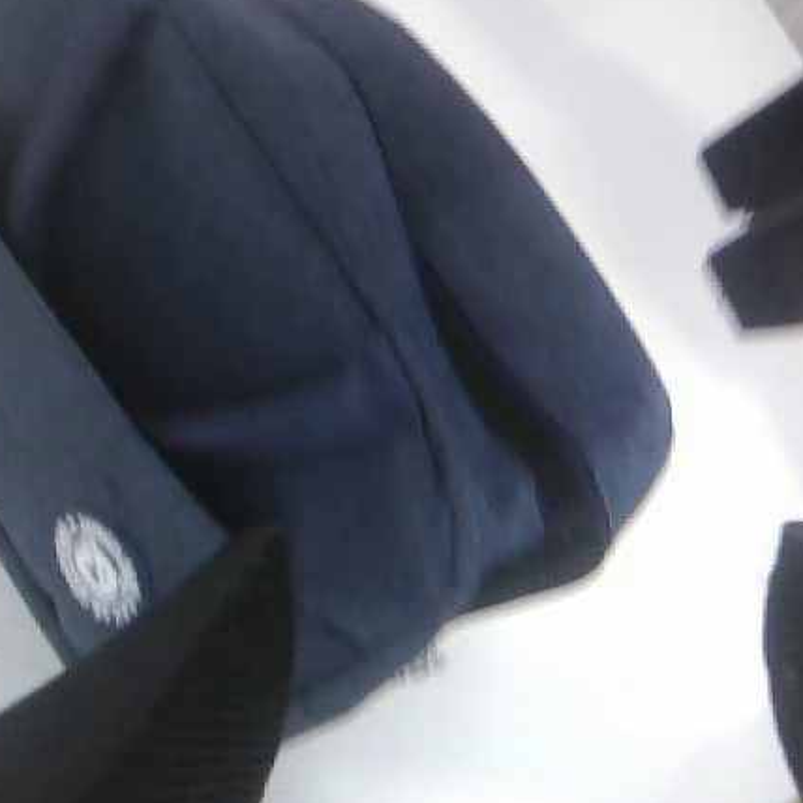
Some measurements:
1. Are my finger tips less than 82 millimetres off from the lunch bag seen at <289, 265>?
[A] No
[B] Yes
[A] No
2. what's the forward distance to the round white logo seen at <98, 567> from the fingertips along the approach axis
[A] 74 millimetres
[B] 122 millimetres
[B] 122 millimetres
3. Is the gripper currently to the right of the round white logo seen at <98, 567>, so that it must move left?
[A] Yes
[B] No
[A] Yes
